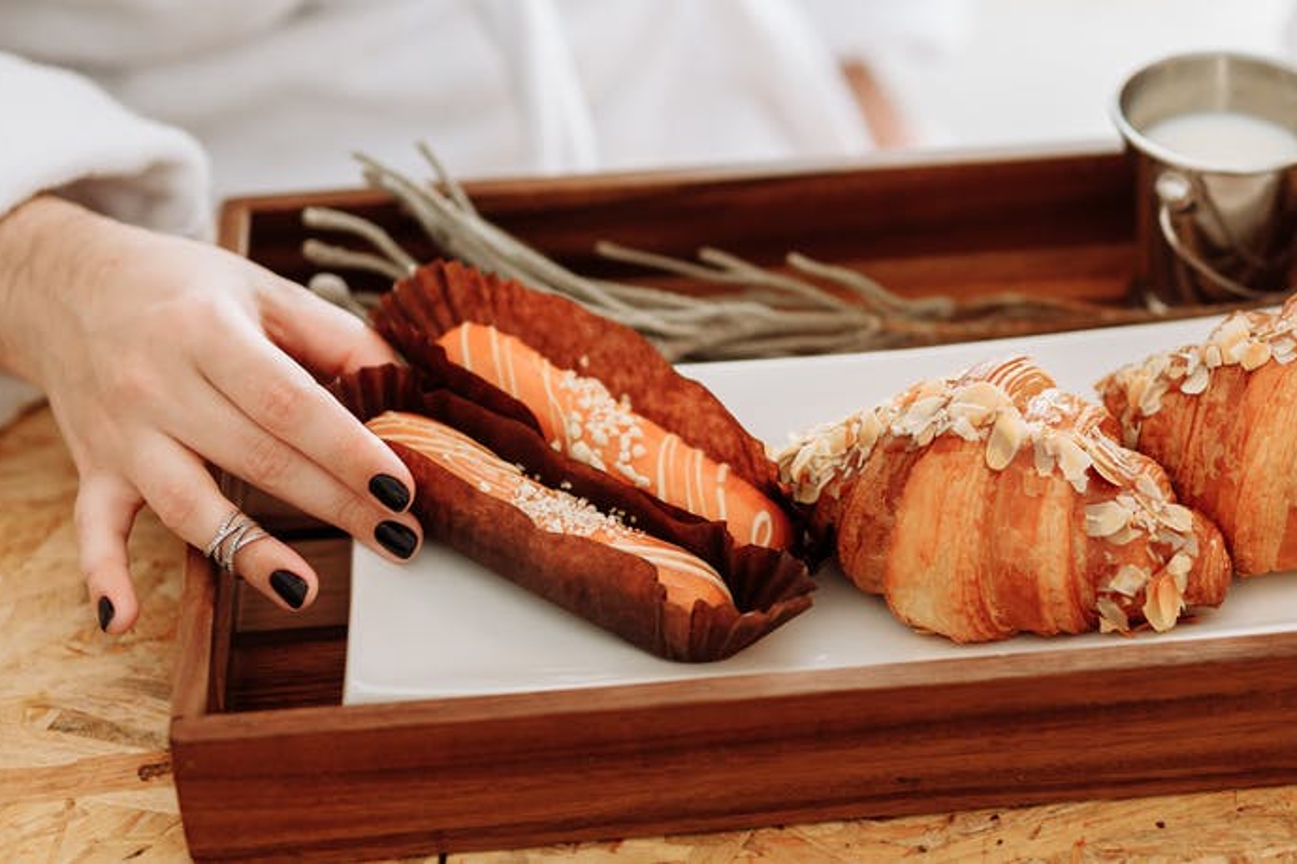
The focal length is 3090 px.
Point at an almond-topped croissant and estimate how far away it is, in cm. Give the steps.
Position in the image: (1006, 511)
Endpoints: (780, 456), (1226, 569)
Size in pixels = sqrt((1226 - 780)**2 + (569 - 456)**2) = 460 px
True size ~ 13.6 cm
Distance = focal length * true size / size in pixels = 3090 * 13.6 / 460 = 91.4 cm
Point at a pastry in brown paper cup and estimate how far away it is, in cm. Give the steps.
Position in the image: (571, 556)
Endpoints: (332, 388), (767, 631)
Size in pixels = sqrt((767 - 332)**2 + (631 - 388)**2) = 498 px
True size ~ 14.8 cm
Distance = focal length * true size / size in pixels = 3090 * 14.8 / 498 = 91.8 cm
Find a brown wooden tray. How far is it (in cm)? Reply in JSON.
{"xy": [836, 721], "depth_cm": 88.5}
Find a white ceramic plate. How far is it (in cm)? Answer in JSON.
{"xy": [849, 625], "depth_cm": 92.3}
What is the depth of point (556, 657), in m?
0.910
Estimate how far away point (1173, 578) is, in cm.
90.3
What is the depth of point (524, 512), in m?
0.925
